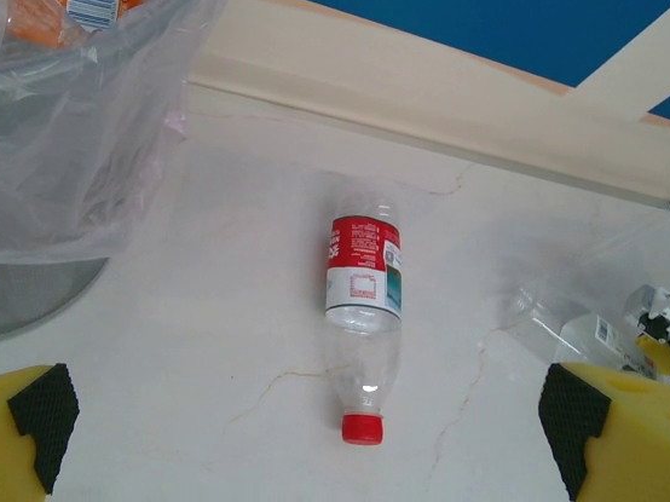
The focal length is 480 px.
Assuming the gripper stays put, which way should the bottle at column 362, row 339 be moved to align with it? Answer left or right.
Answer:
Left.
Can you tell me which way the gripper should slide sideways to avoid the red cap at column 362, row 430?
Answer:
Left.
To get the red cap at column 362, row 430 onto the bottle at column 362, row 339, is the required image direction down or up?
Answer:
Up.
